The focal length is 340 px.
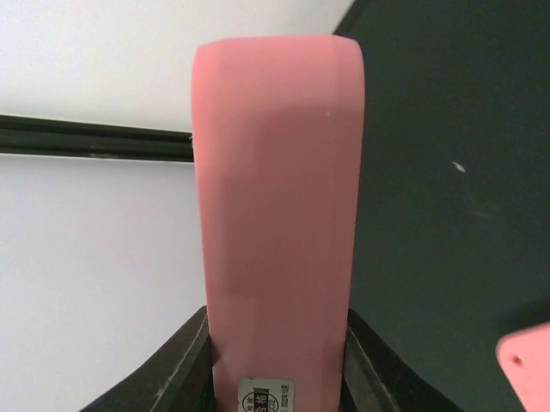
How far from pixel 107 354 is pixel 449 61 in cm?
38.0

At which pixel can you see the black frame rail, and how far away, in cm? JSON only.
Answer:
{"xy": [87, 138], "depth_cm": 38.1}

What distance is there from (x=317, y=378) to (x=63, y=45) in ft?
1.158

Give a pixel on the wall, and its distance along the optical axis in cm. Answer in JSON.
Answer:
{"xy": [95, 275], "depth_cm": 33.9}

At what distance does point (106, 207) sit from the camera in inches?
14.88

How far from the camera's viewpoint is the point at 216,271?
0.074 meters

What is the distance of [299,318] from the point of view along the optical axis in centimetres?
7.5

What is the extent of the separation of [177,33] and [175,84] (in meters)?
0.063

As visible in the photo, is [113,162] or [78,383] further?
[113,162]

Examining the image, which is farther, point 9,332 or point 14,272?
point 14,272

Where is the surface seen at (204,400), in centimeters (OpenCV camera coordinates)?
(-1.7, 4.6, 8.1)

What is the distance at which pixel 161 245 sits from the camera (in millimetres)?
387

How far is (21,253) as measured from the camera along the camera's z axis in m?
0.318

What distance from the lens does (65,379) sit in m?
0.288

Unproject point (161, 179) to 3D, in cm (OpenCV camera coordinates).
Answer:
(-14.5, -3.7, 42.9)

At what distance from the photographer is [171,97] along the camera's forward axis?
0.389 meters

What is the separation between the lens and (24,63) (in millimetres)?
304

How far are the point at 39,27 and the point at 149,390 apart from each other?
0.341m
